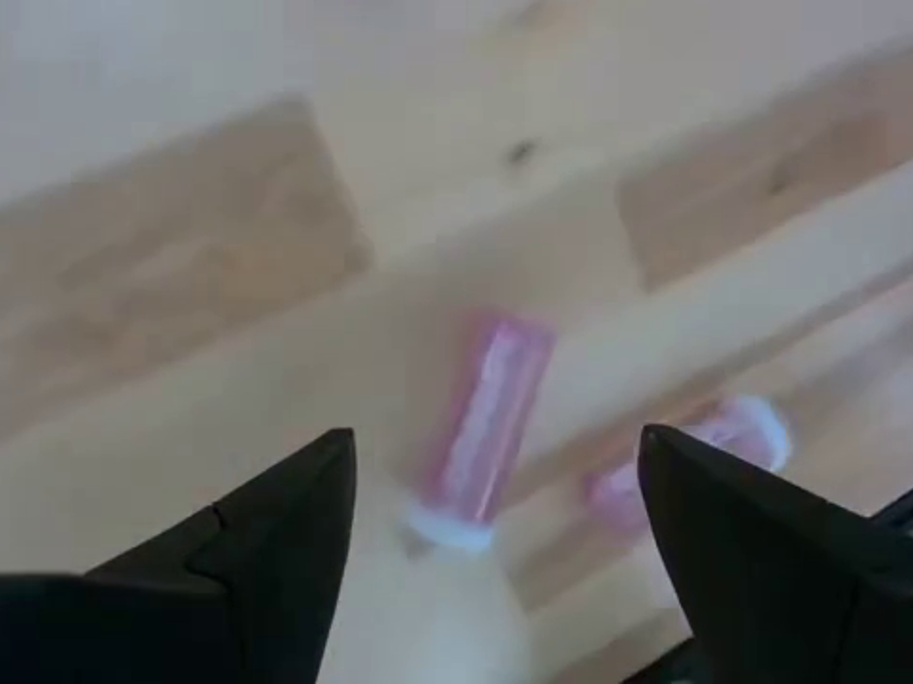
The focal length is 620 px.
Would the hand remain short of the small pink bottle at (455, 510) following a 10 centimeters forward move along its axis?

No

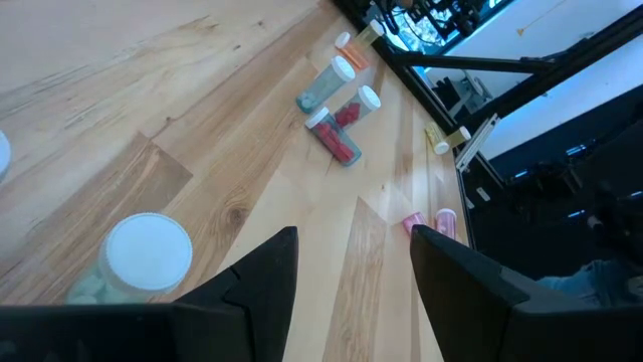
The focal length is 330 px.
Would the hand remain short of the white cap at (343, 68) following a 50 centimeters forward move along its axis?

No

